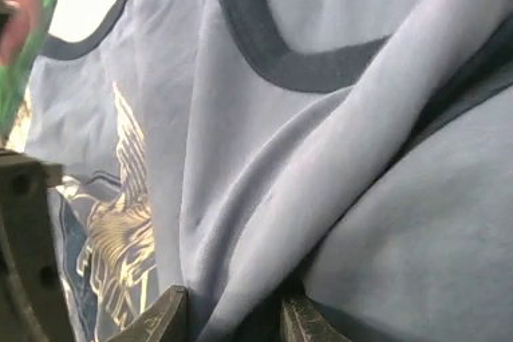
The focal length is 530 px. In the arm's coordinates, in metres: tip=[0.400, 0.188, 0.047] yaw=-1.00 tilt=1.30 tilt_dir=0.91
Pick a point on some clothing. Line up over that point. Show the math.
Clothing: at (237, 111)
Going straight down, the gripper lands at: (232, 299)
Offset right in the image: about -0.015 m
Offset up in the image: about 0.070 m
Image right, in the arm's axes = (cos(yaw), sin(yaw)) = (cos(-1.00), sin(-1.00)) = (0.540, -0.841)
Image up, in the arm's axes = (-sin(yaw), cos(yaw)) = (0.841, 0.540)
Move = offset right * image right + offset up * image up = -0.015 * (0.540, -0.841) + 0.070 * (0.841, 0.540) = (0.051, 0.050) m
Target = tip + move = (0.400, 0.188) + (0.051, 0.050) = (0.451, 0.238) m
Length of the move = sqrt(0.051^2 + 0.050^2) = 0.071 m
Already lined up (within 0.02 m)? 0.071 >= 0.02, so no
